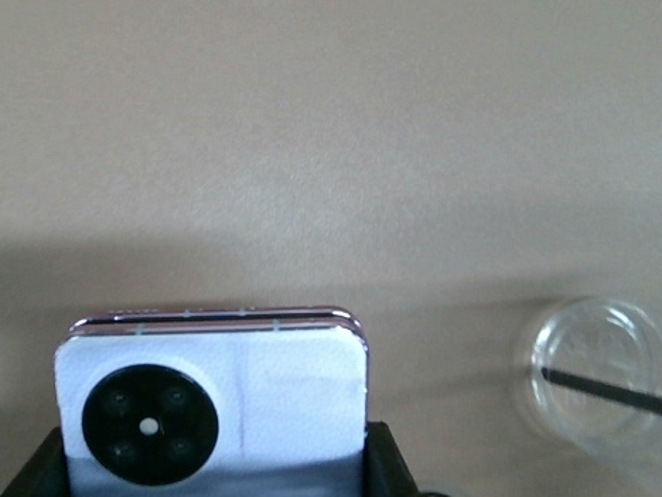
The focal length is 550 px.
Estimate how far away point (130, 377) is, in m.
0.128
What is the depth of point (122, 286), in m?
0.205
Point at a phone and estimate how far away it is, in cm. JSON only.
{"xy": [214, 424], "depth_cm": 13.0}
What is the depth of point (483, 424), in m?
0.226
